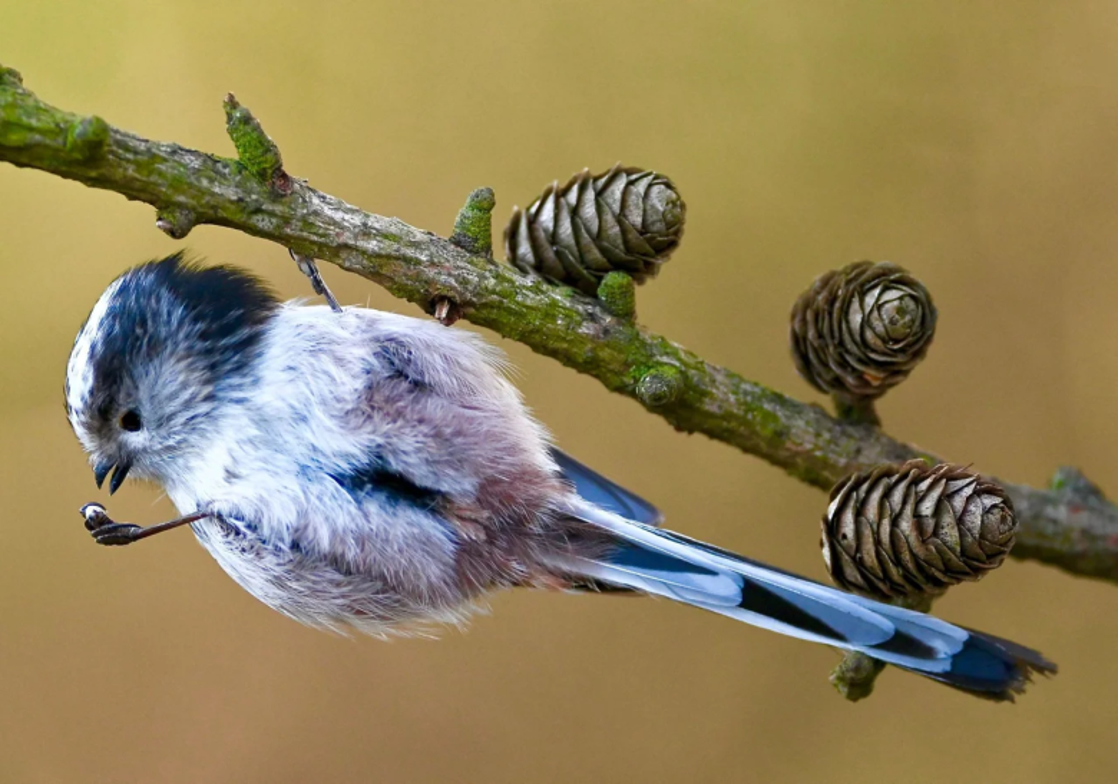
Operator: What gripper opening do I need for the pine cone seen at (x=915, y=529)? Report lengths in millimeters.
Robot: 17 millimetres
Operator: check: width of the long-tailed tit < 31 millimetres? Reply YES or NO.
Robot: NO
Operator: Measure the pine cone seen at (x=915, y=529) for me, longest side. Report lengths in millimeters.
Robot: 25 millimetres
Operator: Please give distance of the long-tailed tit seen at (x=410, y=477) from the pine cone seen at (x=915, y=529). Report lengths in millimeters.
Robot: 68 millimetres
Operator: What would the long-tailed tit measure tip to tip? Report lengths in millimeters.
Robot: 141 millimetres
